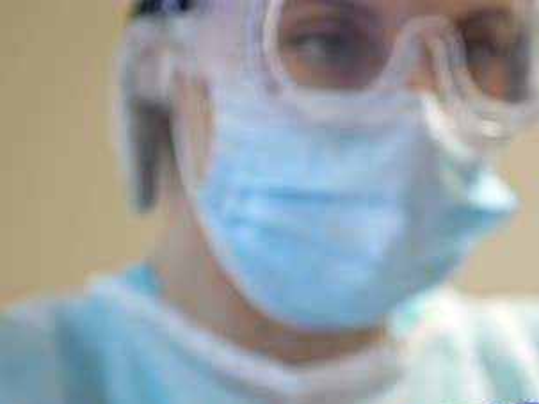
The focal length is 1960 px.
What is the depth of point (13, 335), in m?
0.94
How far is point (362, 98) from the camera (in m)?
0.89
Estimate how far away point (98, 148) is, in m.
1.20
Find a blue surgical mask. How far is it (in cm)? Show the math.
Pixel: (340, 209)
Edges: (194, 202), (504, 219)
Span in pixels = sqrt((504 - 194)^2 + (219 - 202)^2) = 310 px
Physical span: about 14.4 cm
Depth = focal length * physical span / span in pixels = 1960 * 14.4 / 310 = 91.0 cm
